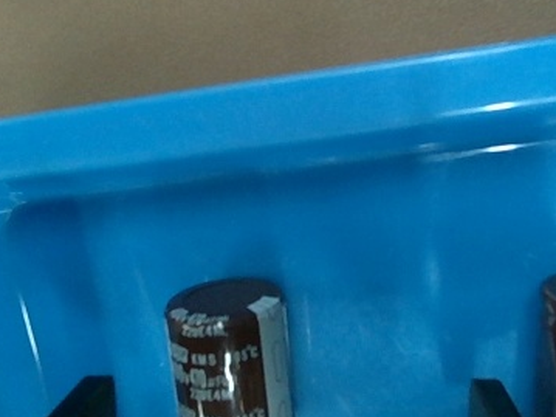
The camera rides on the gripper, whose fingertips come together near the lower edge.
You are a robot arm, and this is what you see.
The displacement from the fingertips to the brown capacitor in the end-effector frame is 1 cm to the left, 2 cm up and 2 cm back.
